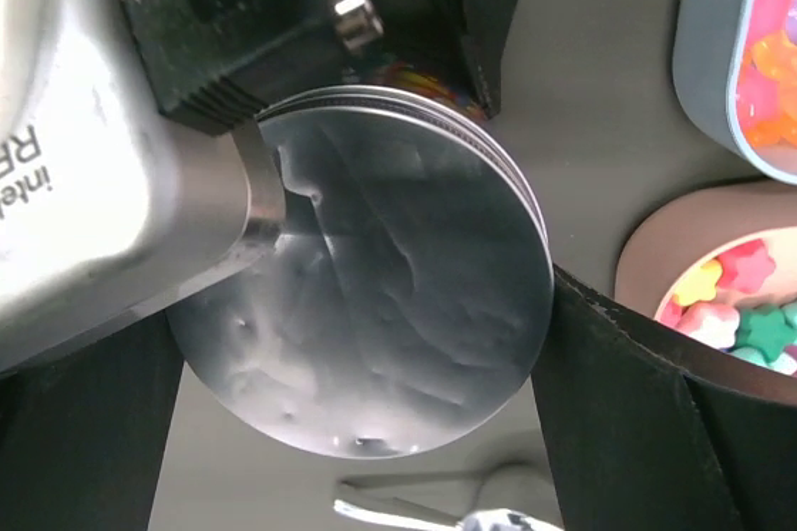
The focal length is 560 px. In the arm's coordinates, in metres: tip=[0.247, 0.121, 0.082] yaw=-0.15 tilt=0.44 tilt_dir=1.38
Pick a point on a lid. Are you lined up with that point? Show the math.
Lid: pixel (390, 323)
Spot straight below the gripper: (356, 269)
Gap right in the image ≈ 0.006 m
Gap up in the image ≈ 0.016 m (measured in the arm's xy plane; from this camera angle, the point appears below the landing spot)
Image right, in the arm's axes = (cos(yaw), sin(yaw)) = (cos(-0.15), sin(-0.15)) = (0.989, -0.149)
Image up, in the arm's axes = (-sin(yaw), cos(yaw)) = (0.149, 0.989)
Move = gap right × image right + gap up × image up = 0.006 × (0.989, -0.149) + 0.016 × (0.149, 0.989) = (0.008, 0.015) m
Target = tip + move = (0.247, 0.121) + (0.008, 0.015) = (0.255, 0.136) m
Length of the move = √(0.008² + 0.015²) = 0.017 m
Lined up (within 0.02 m)? 0.017 < 0.02, so yes
